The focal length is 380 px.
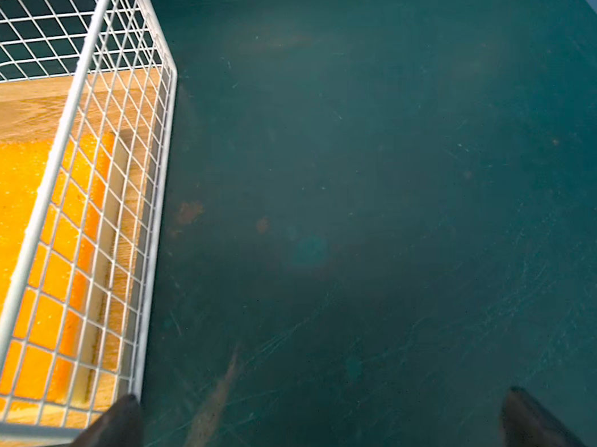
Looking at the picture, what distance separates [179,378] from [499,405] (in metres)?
0.14

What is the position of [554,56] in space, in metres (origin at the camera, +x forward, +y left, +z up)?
(0.255, -0.179, 0.109)

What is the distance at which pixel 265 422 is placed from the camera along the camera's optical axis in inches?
6.42

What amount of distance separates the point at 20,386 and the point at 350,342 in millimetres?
143

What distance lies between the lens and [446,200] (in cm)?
20.7

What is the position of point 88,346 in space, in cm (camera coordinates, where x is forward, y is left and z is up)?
(17.0, 9.0, -4.9)

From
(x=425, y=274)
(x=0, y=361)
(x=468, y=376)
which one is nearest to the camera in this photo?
(x=0, y=361)

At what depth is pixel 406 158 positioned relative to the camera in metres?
0.22

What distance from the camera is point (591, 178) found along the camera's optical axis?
20.9 cm

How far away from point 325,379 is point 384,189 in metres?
0.10

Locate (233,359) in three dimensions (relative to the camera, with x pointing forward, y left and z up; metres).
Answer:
(0.175, 0.028, -0.056)

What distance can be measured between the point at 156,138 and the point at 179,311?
96 mm

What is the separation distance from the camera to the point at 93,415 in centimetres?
15.7

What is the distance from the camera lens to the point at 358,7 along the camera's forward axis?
0.933ft

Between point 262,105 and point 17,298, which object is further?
point 262,105

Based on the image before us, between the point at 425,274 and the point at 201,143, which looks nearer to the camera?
the point at 425,274

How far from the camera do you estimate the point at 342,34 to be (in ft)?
0.89

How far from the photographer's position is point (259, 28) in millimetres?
278

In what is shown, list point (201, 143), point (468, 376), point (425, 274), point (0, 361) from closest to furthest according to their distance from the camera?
point (0, 361), point (468, 376), point (425, 274), point (201, 143)

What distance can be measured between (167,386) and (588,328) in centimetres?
19.1

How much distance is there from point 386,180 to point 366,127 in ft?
0.12

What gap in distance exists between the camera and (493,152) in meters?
0.22

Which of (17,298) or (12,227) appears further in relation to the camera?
(12,227)
